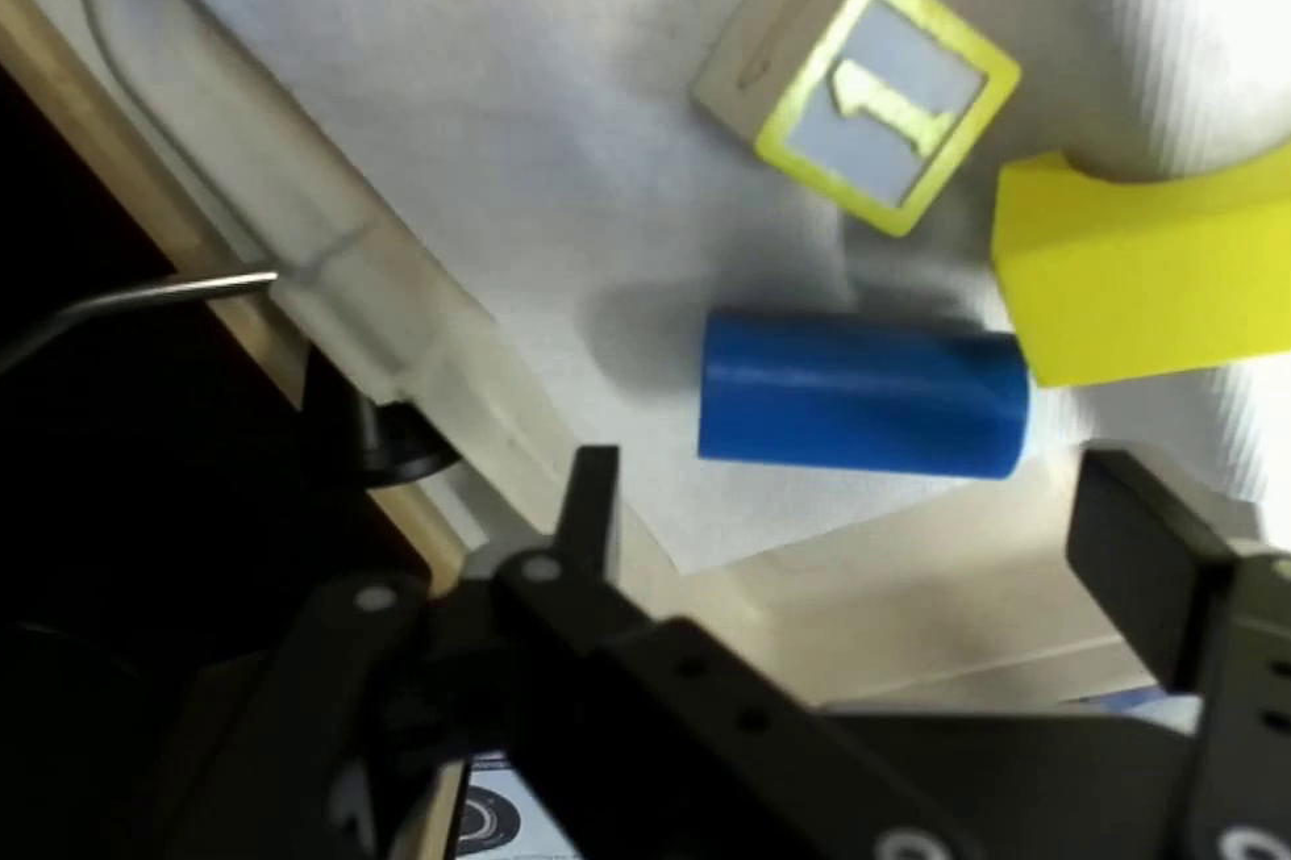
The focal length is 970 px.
Query: In the OpenGL convention, where the camera looks down the negative z axis, which object has a z value nearer to zero, the yellow arch block located at (1244,257) or the takeaway pack located at (935,604)?
Result: the yellow arch block
Query: If the takeaway pack located at (935,604) and the yellow arch block located at (1244,257) were both pushed leftward across the camera's view, which of the yellow arch block located at (1244,257) or the takeaway pack located at (935,604) would be in the lead?
Result: the takeaway pack
Query: A scan reads the image's pixels row by row starting from the bottom. Which does it reach first, the blue block located at (862,396) or the takeaway pack located at (935,604)?
Result: the takeaway pack
Query: With two side-by-side cameras at this spot, which would have the bigger pixel offset between views: the takeaway pack located at (935,604) or the yellow arch block located at (1244,257)?
Result: the yellow arch block
Query: If the blue block located at (862,396) and the yellow arch block located at (1244,257) are sorted by x with reverse=True, which ends up last, the yellow arch block located at (1244,257) or the blue block located at (862,396)?
Result: the blue block
Query: Reading the image from its top edge downward, does the takeaway pack located at (935,604) come after the yellow arch block located at (1244,257)?
Result: yes
